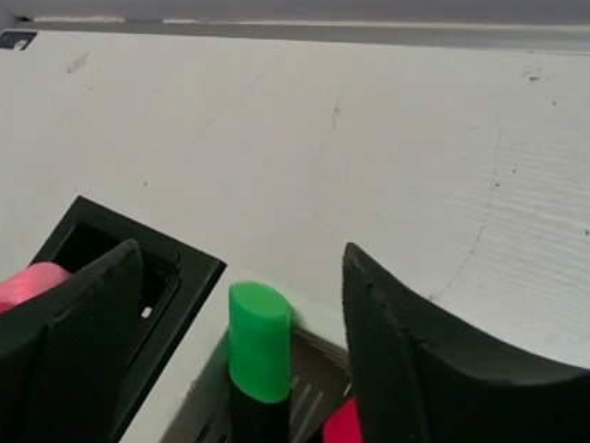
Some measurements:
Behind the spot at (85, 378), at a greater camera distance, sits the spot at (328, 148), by 29.3 cm.
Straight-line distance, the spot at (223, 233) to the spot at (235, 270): 19.1 cm.
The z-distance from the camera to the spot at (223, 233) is 39.7 cm.
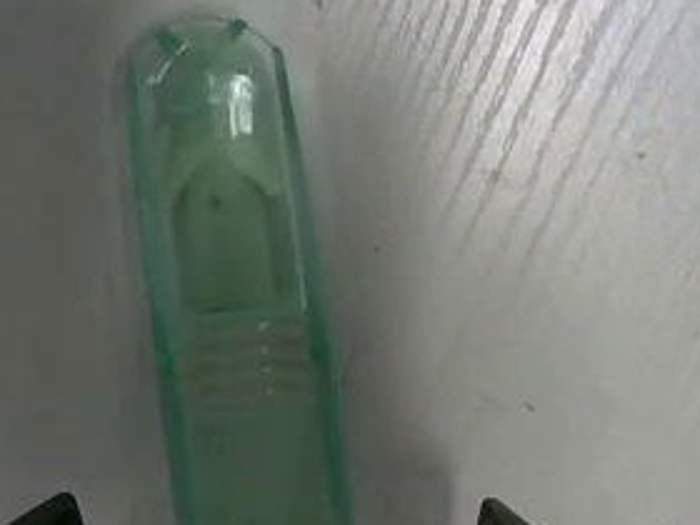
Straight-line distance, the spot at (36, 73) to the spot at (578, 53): 7.2 cm.
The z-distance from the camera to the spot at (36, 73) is 13.1 cm.
